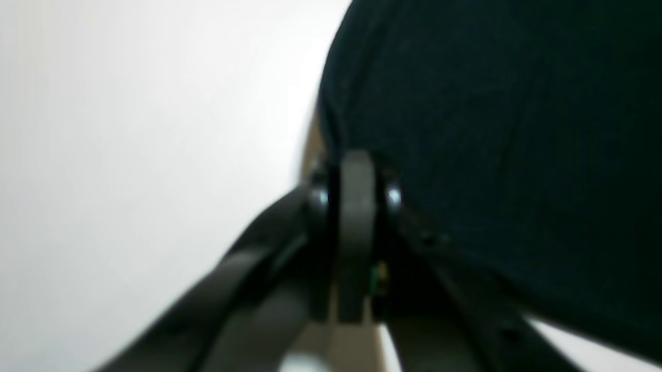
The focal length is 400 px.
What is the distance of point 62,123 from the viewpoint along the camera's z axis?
0.139m

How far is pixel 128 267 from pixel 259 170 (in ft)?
0.169

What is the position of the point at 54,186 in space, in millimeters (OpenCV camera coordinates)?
(-90, 0, 134)

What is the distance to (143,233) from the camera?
131 millimetres

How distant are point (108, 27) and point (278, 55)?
2.42 inches

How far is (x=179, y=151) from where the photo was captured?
0.139 meters

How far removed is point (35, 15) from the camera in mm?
149

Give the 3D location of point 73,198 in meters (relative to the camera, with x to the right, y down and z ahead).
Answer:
(-0.083, 0.004, 0.133)

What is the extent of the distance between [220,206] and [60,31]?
87 mm

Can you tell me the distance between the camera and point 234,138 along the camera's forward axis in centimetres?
14.1

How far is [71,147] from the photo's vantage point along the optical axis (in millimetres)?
137

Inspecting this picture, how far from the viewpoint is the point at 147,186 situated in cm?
13.5

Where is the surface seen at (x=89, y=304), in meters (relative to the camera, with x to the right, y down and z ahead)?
(-0.074, 0.037, 0.124)

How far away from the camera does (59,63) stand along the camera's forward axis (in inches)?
5.72

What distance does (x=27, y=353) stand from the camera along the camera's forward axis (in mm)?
120

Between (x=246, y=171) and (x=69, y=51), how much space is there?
0.253 feet

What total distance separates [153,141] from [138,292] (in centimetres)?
5.0
